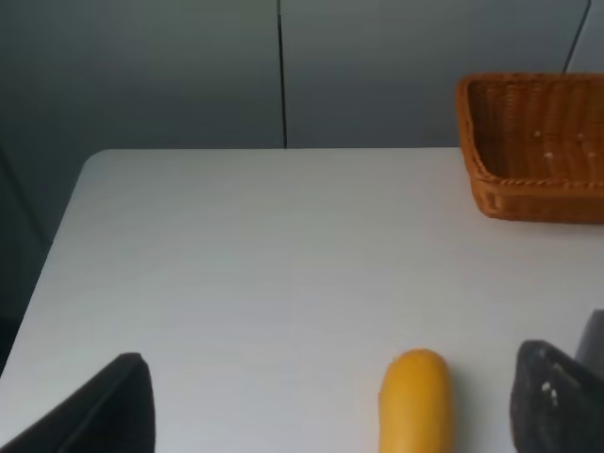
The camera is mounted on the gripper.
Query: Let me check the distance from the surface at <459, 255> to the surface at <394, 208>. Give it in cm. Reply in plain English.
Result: They're about 9.0 centimetres apart.
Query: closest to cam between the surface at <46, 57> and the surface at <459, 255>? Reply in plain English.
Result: That would be the surface at <459, 255>.
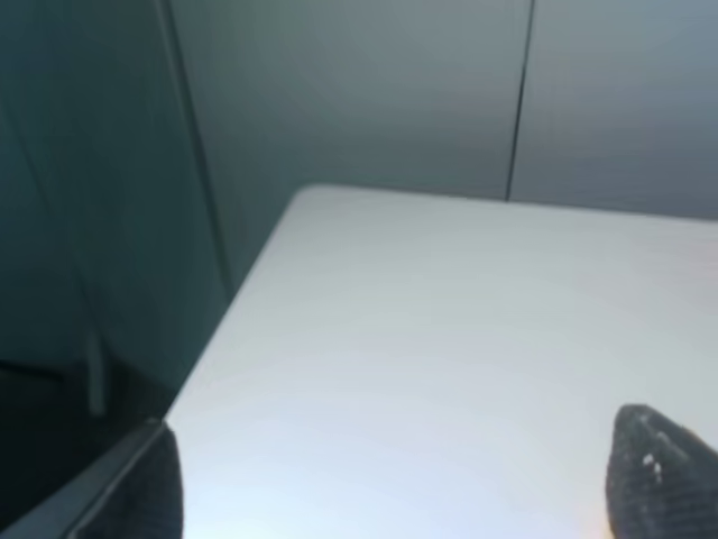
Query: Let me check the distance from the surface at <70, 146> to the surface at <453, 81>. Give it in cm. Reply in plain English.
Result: They're about 56.1 centimetres apart.
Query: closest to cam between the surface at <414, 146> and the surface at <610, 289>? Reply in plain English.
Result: That would be the surface at <610, 289>.
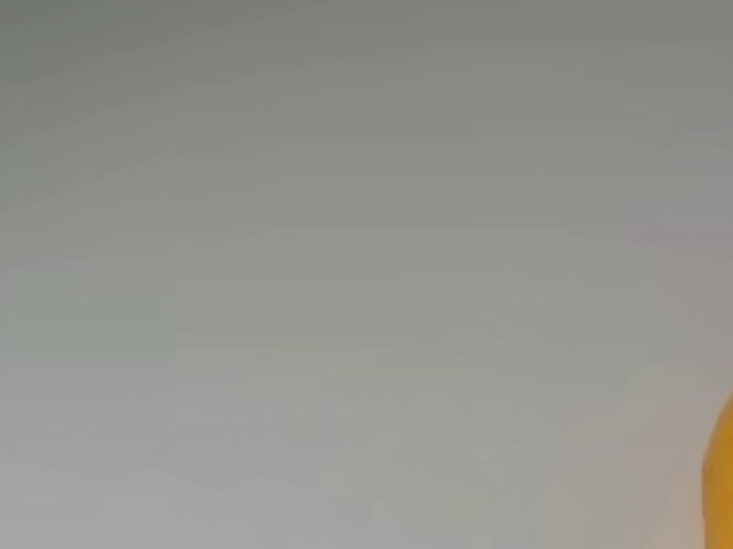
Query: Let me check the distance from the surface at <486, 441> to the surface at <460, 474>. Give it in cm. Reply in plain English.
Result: They're about 1.5 centimetres apart.
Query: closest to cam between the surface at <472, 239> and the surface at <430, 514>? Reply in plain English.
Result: That would be the surface at <430, 514>.
